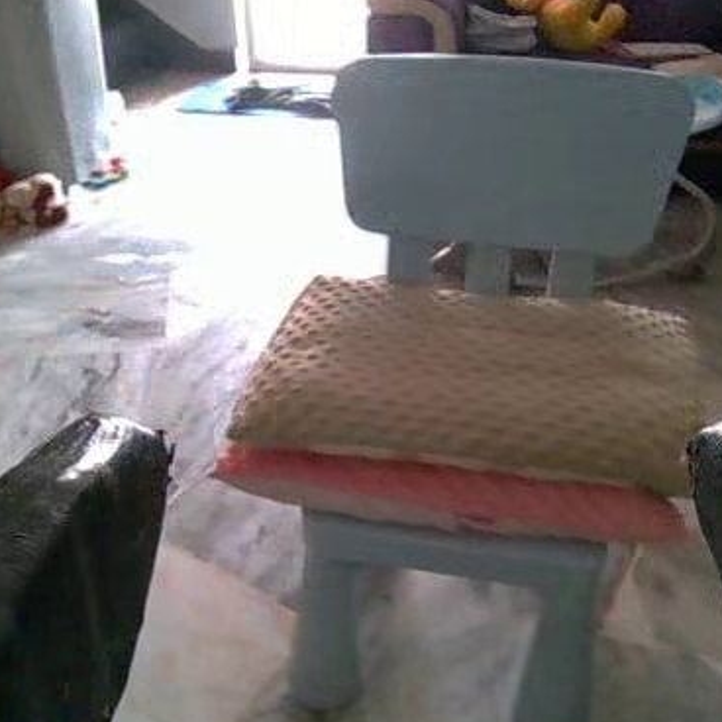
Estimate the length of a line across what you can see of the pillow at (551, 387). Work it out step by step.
Physical size ~ 43.1 cm
Endpoints: (261, 354), (711, 406)
Apparent size = sqrt((711 - 261)**2 + (406 - 354)**2) = 453 px
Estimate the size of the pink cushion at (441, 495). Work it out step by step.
Physical size ~ 42.7 cm
Endpoints: (215, 469), (681, 523)
Apparent size = sqrt((681 - 215)**2 + (523 - 469)**2) = 469 px
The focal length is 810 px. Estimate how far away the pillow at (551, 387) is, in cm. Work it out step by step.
Depth = focal length * physical size / apparent size = 810 * 43.1 / 453 = 77.1 cm
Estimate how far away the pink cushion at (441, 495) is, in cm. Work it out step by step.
Depth = focal length * physical size / apparent size = 810 * 42.7 / 469 = 73.7 cm
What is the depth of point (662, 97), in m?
0.810
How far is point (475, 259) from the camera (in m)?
0.909
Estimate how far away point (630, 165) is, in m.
0.837
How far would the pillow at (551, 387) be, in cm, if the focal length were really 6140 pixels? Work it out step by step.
Depth = focal length * physical size / apparent size = 6140 * 43.1 / 453 = 584.2 cm
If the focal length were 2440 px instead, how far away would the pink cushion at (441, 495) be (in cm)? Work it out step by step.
Depth = focal length * physical size / apparent size = 2440 * 42.7 / 469 = 222.1 cm
